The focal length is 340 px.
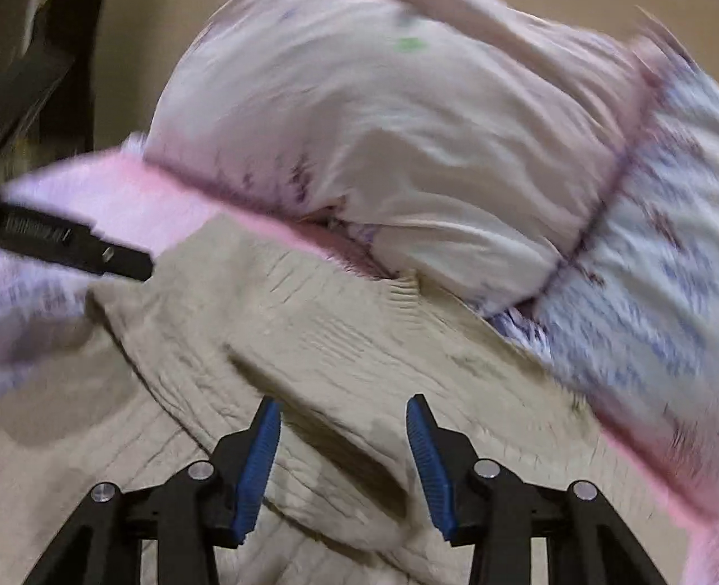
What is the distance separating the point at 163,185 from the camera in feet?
1.175

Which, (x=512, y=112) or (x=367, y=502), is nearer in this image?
(x=367, y=502)

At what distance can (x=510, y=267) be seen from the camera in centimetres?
26.1

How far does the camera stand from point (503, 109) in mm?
216

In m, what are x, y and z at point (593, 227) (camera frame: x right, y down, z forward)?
(0.214, -0.064, 0.259)

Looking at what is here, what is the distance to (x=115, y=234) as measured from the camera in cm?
26.5

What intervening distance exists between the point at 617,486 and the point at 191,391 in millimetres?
317

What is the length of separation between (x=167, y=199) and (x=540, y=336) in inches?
15.86

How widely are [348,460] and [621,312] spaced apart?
0.243 metres

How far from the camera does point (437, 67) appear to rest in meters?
0.219

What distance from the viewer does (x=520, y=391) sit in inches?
9.57

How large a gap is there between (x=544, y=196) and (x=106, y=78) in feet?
3.110

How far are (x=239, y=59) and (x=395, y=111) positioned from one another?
18.2 cm

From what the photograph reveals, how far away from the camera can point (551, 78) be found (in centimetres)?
20.3

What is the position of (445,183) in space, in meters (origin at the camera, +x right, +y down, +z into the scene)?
(0.066, -0.084, 0.248)

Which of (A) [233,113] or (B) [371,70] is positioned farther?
(A) [233,113]

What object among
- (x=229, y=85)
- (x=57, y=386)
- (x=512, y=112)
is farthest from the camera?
(x=229, y=85)

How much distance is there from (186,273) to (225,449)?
0.603 feet

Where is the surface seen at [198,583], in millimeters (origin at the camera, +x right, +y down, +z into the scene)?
(-27, 48, 37)

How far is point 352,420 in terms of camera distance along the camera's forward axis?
0.179 m

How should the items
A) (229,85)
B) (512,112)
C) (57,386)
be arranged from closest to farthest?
(57,386), (512,112), (229,85)

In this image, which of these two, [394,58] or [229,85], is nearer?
[394,58]

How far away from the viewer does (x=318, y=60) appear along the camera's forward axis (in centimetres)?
24.4
